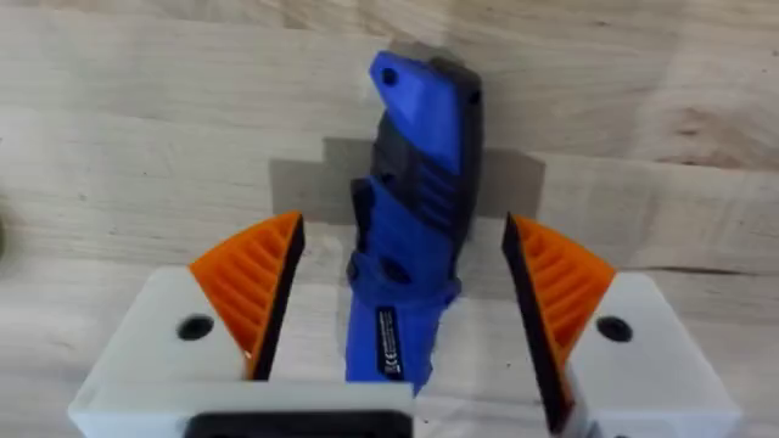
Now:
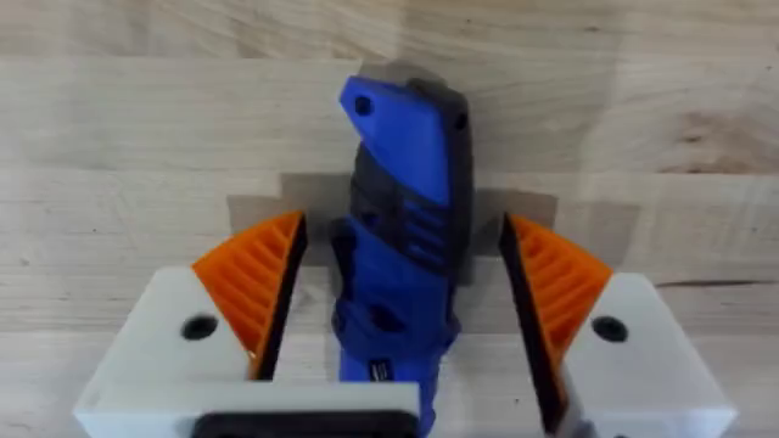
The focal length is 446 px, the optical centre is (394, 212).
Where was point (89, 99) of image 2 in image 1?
[151, 55]
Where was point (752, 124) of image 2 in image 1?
[746, 123]
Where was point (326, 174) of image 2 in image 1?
[352, 139]
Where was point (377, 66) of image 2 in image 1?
[405, 43]
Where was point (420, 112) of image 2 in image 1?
[439, 86]
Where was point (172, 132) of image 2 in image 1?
[219, 90]
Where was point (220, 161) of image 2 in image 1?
[259, 120]
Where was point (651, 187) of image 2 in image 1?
[647, 175]
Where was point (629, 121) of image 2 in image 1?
[631, 111]
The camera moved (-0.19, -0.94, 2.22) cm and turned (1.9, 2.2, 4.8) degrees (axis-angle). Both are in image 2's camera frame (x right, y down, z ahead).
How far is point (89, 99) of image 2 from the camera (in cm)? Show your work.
Same point in image 1: (151, 55)
Lens distortion: small
With the camera's turn undone = (151, 55) rotated by (-1.9, -2.2, -4.8) degrees = (119, 90)
Parallax in x = 119 - 89 = 30 px
Pixels from centre = 119 - 394 = -275 px
Depth = (focal length * move right - pixels from centre * move ahead) / parallax = (446 * (-0.19) - (-275) * 2.22) / 30 = (-84.74 - (-610.5)) / 30 = 525.76 / 30 = 17.5 cm
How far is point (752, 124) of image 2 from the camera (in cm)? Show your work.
Same point in image 1: (746, 123)
Lens distortion: small
With the camera's turn undone = (746, 123) rotated by (-1.9, -2.2, -4.8) degrees = (709, 113)
Parallax in x = 709 - 752 = -43 px
Pixels from centre = 709 - 394 = 315 px
Depth = (focal length * move right - pixels from centre * move ahead) / parallax = (446 * (-0.19) - 315 * 2.22) / (-43) = (-84.74 - 699.3) / (-43) = -784.04 / (-43) = 18.2 cm
